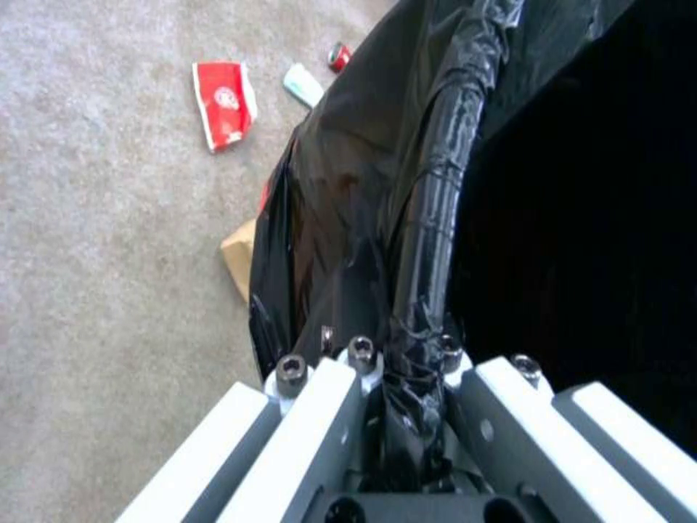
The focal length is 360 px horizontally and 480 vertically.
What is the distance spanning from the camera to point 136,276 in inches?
19.37

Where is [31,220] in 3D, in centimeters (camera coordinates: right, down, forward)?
(-40.9, -3.8, 45.3)

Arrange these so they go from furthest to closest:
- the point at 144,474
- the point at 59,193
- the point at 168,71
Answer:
the point at 168,71
the point at 59,193
the point at 144,474

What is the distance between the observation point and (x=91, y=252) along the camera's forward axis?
0.47 meters

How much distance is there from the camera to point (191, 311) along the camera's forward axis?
0.51m

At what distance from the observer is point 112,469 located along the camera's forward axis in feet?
1.30

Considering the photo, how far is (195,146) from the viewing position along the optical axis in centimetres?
63.1

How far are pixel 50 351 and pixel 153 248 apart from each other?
15.6 centimetres

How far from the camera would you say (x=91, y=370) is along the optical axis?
16.67 inches

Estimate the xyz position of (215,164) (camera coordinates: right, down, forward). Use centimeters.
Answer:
(-23.9, -12.9, 63.7)

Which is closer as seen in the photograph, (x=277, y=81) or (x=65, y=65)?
(x=65, y=65)

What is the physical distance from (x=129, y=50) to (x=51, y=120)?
185 millimetres

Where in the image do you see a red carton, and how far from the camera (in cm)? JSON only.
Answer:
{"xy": [224, 103], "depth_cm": 65.4}

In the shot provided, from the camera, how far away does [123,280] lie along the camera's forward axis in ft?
1.58

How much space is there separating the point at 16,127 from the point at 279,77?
488mm

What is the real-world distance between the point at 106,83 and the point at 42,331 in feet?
1.10

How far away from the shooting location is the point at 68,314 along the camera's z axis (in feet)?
1.42

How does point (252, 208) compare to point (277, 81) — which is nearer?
point (252, 208)
